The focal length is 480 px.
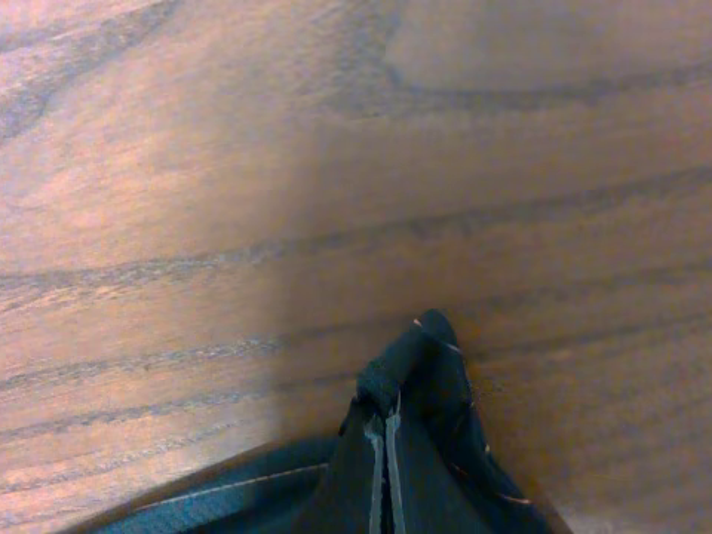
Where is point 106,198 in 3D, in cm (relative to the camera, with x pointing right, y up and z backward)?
(-5.7, 1.6, -11.3)

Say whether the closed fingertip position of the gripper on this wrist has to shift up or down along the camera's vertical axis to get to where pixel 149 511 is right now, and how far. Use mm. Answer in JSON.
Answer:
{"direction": "down", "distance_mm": 20}

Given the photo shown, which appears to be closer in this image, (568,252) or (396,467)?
(396,467)

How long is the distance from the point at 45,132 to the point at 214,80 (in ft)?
0.14

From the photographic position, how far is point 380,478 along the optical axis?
0.225 ft

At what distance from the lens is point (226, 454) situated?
4.18 inches

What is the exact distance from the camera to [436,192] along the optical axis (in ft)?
0.33

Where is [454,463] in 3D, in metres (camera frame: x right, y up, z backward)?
(0.020, -0.040, -0.098)

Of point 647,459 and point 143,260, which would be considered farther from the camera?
point 143,260

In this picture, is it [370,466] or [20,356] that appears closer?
[370,466]

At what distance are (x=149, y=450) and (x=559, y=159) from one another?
10.8cm

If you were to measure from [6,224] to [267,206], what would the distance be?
0.212 feet

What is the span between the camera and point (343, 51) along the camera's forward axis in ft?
0.34

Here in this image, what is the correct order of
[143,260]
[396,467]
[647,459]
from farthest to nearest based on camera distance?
[143,260]
[647,459]
[396,467]

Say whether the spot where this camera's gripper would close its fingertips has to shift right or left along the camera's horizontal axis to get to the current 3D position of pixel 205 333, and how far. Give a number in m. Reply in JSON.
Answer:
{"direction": "left", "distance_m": 0.038}

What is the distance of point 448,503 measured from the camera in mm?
61

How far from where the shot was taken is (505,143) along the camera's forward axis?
9.7cm

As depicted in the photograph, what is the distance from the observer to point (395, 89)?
102mm

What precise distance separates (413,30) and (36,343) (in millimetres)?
111

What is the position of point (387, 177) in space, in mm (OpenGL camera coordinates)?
(7, 19, -101)

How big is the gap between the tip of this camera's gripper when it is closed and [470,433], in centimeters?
1.9

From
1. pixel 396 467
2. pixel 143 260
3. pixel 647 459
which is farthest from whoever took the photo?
pixel 143 260

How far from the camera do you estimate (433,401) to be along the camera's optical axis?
0.10 m

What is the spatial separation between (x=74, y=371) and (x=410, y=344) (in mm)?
77

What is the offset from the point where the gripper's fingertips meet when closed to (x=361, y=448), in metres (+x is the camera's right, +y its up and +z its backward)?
(-0.004, 0.006, 0.019)

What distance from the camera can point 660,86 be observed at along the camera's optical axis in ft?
0.30

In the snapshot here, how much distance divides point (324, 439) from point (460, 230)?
0.172ft
